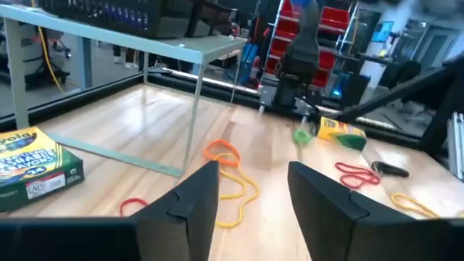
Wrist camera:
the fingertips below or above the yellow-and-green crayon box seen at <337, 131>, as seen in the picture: below
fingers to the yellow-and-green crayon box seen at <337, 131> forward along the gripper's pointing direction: 37 centimeters
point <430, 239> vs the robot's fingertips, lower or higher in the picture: lower
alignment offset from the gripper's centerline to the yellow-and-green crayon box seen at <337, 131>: 21 centimeters right; 11 centimeters down
